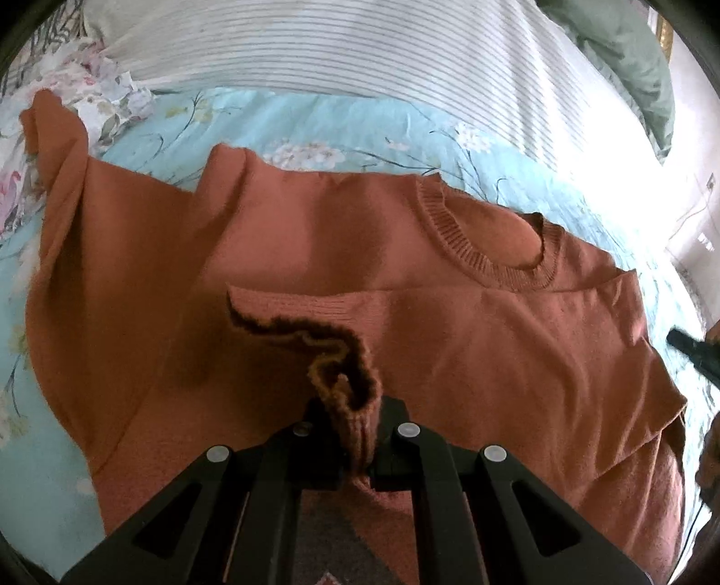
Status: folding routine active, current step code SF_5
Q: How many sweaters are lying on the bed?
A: Just one.
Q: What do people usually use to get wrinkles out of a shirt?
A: An iron.
Q: Can you measure the small round-necked sweater at (361, 252) to the pale blue floral bedsheet at (315, 120)?
A: About 0.187 metres
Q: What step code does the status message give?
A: SF_5
Q: distance from camera to the surface at (169, 351)?
A: About 0.100 metres
Q: What's the z-distance of the pale blue floral bedsheet at (315, 120) from the camera?
A: About 0.251 metres
Q: Camera-to-surface at (417, 152) range?
A: About 0.260 metres
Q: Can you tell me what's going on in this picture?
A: A black gripper is holding part of a rust-coloured sweater that is spread out on a bed with a light blue floral sheet.
